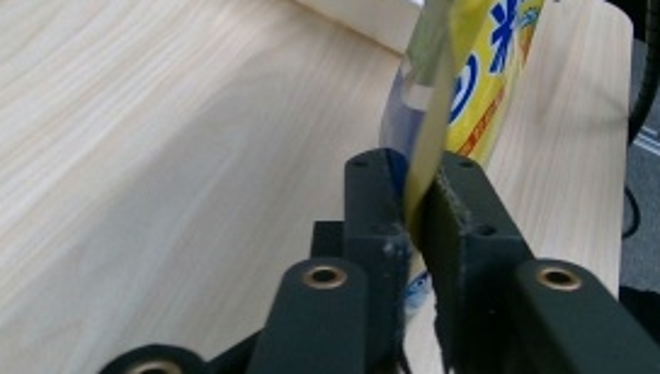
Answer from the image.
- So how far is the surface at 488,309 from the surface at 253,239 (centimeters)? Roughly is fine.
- 20 centimetres
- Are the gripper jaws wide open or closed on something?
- Closed on something
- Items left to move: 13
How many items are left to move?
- 13 items
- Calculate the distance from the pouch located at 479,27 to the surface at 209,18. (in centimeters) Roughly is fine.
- 28 centimetres
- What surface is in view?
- It's a light wood-grain tabletop.
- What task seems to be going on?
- Gripping a plastic package
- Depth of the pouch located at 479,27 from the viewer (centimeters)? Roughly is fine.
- 11 centimetres
